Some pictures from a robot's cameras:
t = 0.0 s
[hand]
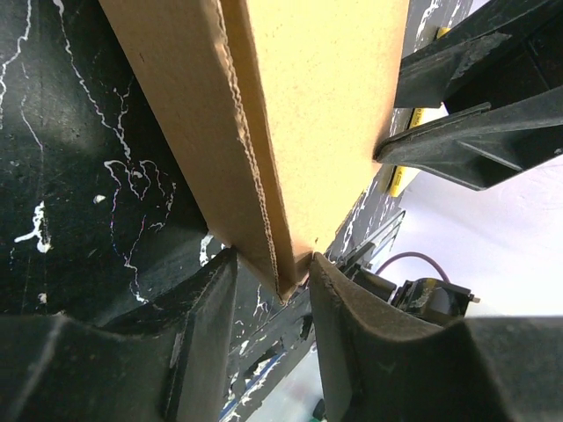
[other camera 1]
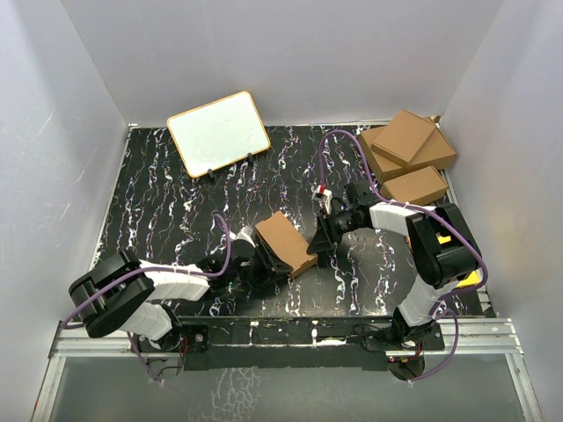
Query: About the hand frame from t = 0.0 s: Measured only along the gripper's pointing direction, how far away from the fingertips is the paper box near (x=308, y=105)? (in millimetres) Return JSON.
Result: {"value_mm": 8}
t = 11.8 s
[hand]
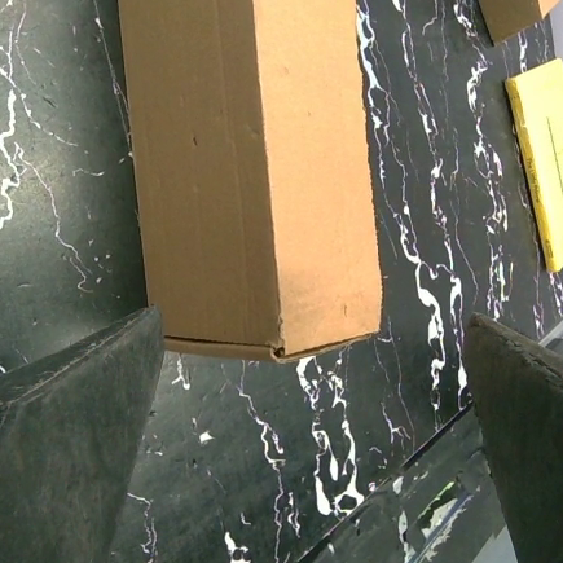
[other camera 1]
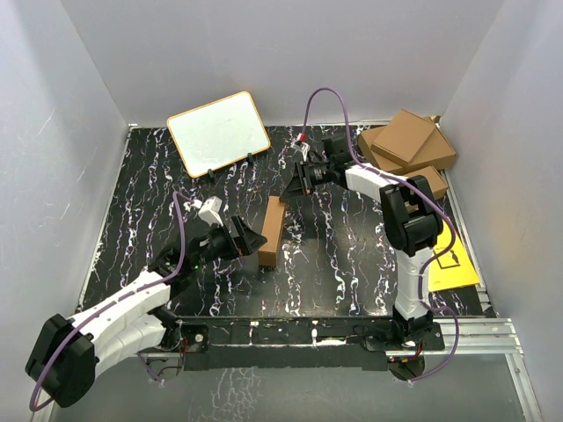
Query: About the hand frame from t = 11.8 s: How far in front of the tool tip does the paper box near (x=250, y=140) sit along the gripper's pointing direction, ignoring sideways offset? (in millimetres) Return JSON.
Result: {"value_mm": 62}
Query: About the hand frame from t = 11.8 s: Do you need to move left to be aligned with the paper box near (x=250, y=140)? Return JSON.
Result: {"value": true}
